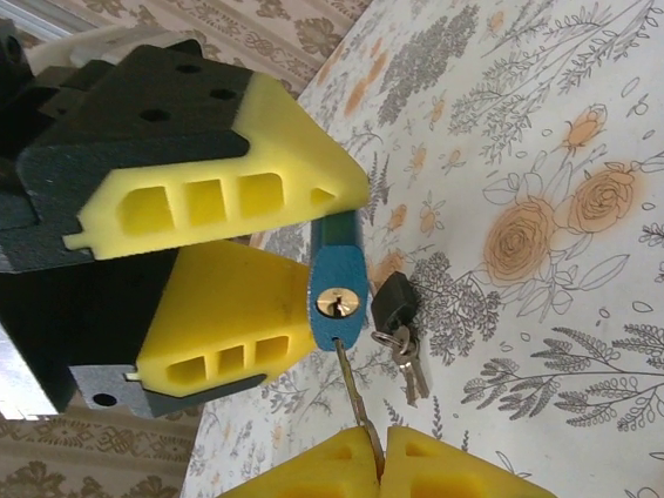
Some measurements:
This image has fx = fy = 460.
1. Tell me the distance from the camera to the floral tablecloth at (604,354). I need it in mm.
156 millimetres
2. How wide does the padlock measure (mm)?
14 millimetres
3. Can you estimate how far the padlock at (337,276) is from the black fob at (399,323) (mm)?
152 millimetres
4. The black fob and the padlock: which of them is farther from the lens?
The black fob
